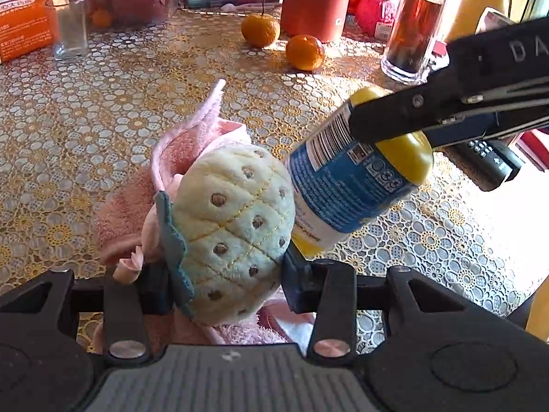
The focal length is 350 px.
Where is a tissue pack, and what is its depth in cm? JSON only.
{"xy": [6, 25], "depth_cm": 35.8}
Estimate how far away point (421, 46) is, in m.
0.39
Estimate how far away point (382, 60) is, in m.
0.45
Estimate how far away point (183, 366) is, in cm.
5.6
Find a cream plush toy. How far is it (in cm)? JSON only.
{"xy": [234, 226], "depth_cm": 10.5}
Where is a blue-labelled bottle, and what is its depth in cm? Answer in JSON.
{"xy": [346, 179], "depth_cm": 15.5}
